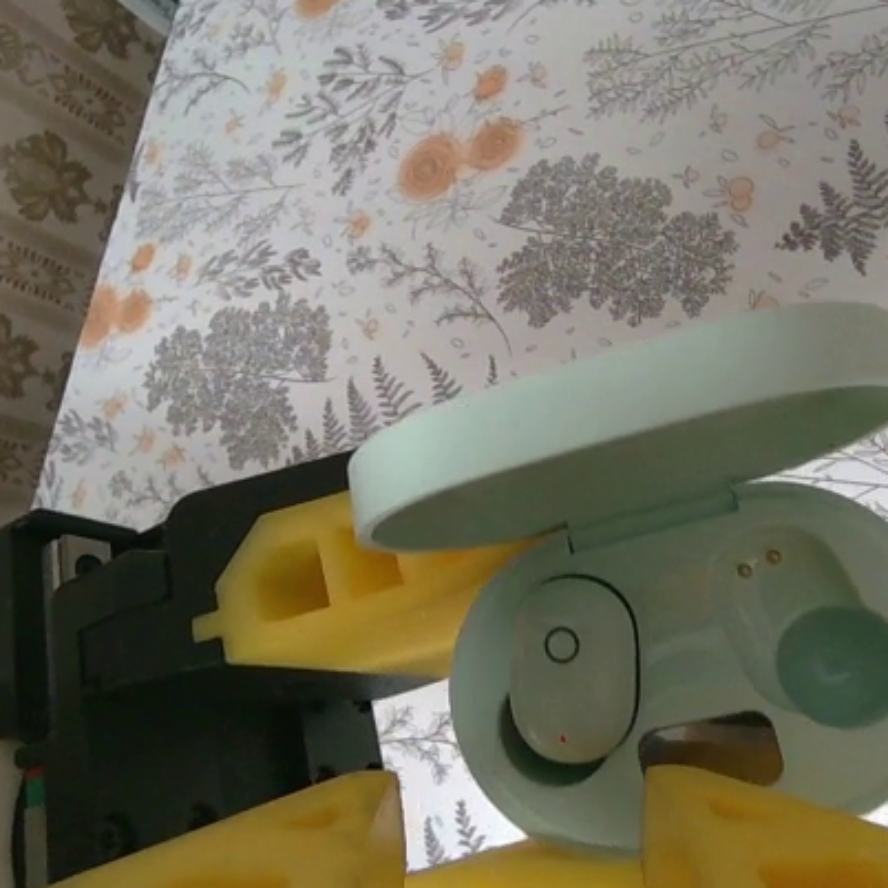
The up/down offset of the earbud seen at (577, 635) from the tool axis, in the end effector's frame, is 0.011 m up.
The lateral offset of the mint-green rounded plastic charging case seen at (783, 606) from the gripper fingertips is 0.031 m to the right.
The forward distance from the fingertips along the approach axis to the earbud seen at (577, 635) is 0.017 m.
